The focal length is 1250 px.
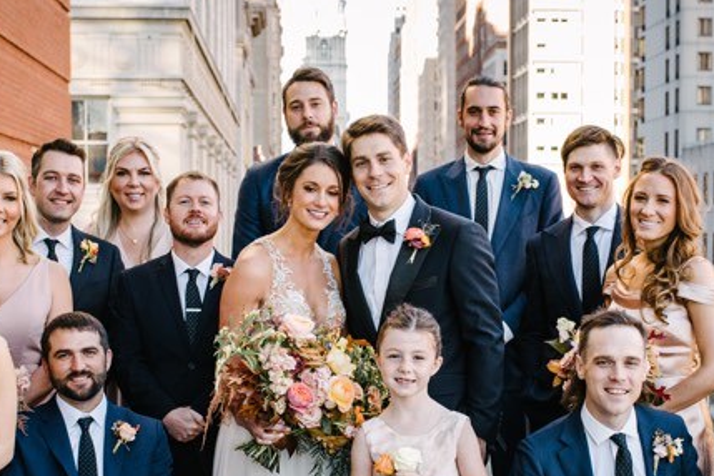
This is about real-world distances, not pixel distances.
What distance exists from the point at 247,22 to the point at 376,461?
68.6 meters

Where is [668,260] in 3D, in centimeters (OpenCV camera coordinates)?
(138, 10, 552)

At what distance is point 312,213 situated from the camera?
5.26 meters

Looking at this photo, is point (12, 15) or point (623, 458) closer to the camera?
point (623, 458)

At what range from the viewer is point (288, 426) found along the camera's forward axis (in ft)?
16.0

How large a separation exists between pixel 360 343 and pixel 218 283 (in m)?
1.21

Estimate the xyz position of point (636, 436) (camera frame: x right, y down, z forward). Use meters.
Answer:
(1.11, 0.79, 4.87)

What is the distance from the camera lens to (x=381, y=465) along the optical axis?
4.60 m

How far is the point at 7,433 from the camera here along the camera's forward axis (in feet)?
16.3

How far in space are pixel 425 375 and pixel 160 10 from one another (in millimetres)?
22970

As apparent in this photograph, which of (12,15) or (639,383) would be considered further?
(12,15)

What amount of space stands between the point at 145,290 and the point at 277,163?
1.10 meters

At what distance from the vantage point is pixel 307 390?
4.74 meters

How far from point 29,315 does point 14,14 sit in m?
9.86

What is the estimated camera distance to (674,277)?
5.49 m

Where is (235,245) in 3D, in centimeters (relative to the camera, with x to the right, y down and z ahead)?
(-66, 4, 684)

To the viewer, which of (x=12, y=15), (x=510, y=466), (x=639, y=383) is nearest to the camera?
(x=639, y=383)

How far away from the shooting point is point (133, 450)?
520 cm

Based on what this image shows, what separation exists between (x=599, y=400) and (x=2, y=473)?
244cm

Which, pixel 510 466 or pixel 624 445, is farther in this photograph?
pixel 510 466

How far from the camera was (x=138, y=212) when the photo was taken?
280 inches

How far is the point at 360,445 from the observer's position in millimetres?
4837

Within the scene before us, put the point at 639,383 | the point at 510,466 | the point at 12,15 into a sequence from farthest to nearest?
the point at 12,15
the point at 510,466
the point at 639,383
